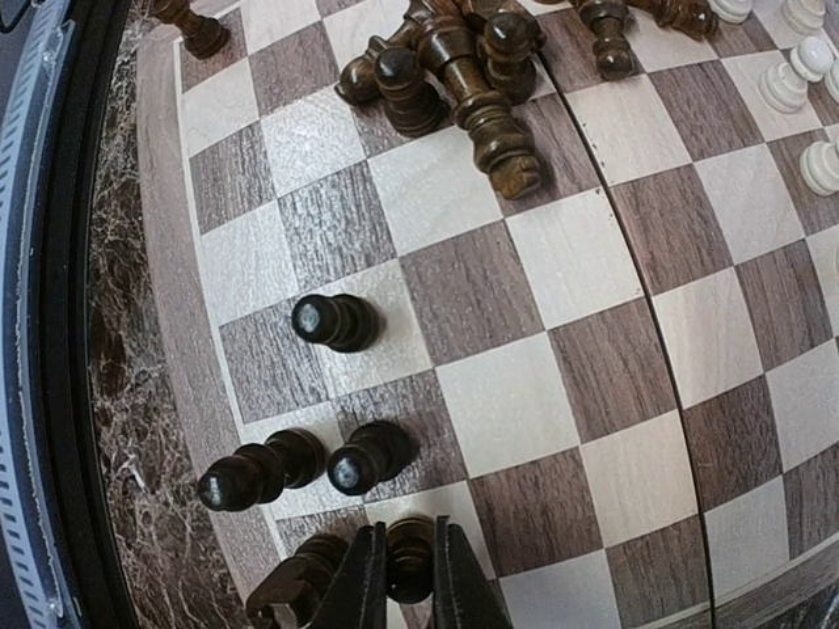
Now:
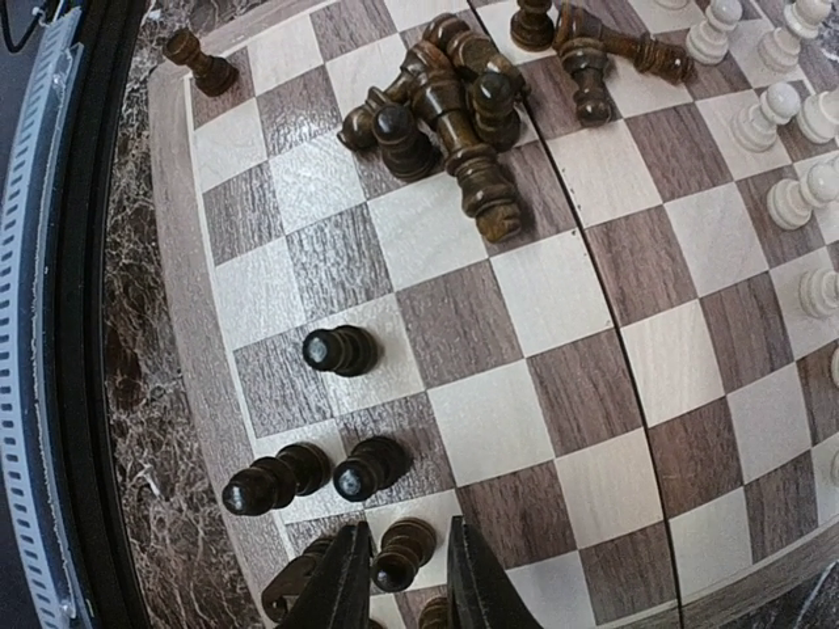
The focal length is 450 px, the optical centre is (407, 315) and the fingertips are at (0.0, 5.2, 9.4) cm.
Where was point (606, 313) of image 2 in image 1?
[635, 281]
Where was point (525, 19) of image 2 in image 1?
out of view
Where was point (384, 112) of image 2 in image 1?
[386, 55]
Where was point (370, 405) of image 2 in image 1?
[370, 385]
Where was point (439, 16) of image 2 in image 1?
out of view
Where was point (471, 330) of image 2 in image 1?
[485, 299]
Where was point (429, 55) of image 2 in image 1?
[435, 2]
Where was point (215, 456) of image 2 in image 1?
[199, 444]
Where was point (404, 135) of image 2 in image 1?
[408, 80]
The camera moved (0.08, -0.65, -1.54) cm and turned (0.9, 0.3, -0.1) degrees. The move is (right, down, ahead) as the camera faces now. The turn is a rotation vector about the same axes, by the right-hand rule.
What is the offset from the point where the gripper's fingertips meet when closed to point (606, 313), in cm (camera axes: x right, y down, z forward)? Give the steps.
Match in image 1: (635, 281)
Lens distortion: too large to triangulate
Estimated depth ≈ 12.0 cm
Right of the camera ≈ 5.7 cm
Down from the camera ≈ -0.1 cm
From the fingertips = (right, down, depth) - fingertips = (5.7, -0.1, 12.0) - (0.0, 5.2, 9.4) = (5.7, -5.3, 2.6) cm
Would the fingertips close on that exact spot? no
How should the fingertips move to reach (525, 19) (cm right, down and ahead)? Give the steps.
Match in image 1: out of view, so can't triangulate
Estimated depth ≈ 12.0 cm
Right of the camera ≈ 3.8 cm
Down from the camera ≈ -9.6 cm
From the fingertips = (right, down, depth) - fingertips = (3.8, -9.6, 12.0) - (0.0, 5.2, 9.4) = (3.8, -14.8, 2.6) cm
Would the fingertips close on that exact spot? no
